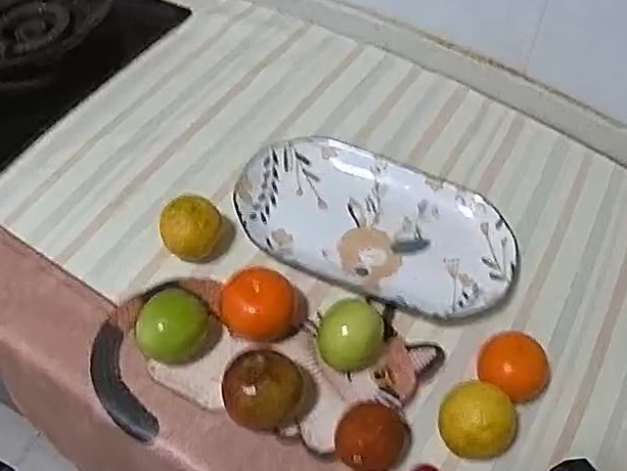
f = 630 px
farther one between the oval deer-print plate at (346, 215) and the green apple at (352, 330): The oval deer-print plate.
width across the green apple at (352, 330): 5.4cm.
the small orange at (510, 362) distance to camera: 49.1cm.
